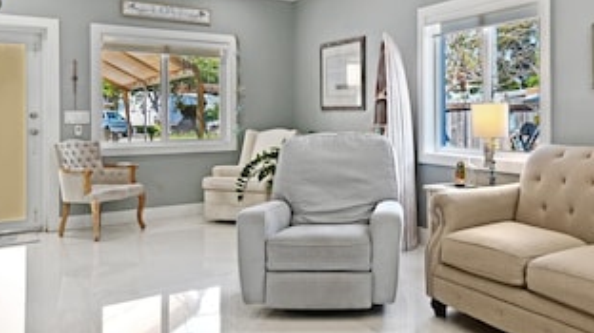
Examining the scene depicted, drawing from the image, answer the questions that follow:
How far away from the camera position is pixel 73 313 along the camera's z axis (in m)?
3.73

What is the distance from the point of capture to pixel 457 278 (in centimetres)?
299

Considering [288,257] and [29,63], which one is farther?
[29,63]

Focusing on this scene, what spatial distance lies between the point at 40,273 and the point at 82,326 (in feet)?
4.55

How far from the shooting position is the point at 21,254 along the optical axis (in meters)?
5.32

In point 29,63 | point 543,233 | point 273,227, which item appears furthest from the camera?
point 29,63

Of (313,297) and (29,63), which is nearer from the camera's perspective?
(313,297)

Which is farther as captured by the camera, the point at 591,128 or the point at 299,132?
the point at 299,132

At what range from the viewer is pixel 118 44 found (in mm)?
6397

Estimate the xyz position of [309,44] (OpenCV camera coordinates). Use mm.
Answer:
(172, -1478, 6733)

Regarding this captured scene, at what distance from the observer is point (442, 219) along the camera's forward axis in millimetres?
3124

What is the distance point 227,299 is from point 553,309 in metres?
2.06

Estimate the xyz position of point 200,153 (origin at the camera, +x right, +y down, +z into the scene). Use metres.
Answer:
(-1.05, -0.18, 6.81)

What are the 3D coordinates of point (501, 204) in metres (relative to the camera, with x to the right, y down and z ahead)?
(1.23, 0.23, 3.21)

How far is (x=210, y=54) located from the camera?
6799 mm

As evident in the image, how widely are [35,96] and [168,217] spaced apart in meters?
1.80

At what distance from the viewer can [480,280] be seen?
283 centimetres

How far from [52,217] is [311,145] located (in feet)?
11.4

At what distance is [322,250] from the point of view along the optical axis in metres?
3.23

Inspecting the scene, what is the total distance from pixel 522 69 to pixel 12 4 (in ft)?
16.1

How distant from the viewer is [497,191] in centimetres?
323

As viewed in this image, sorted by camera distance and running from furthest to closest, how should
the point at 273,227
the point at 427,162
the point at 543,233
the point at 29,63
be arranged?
1. the point at 29,63
2. the point at 427,162
3. the point at 273,227
4. the point at 543,233

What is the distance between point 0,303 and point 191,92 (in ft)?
10.8
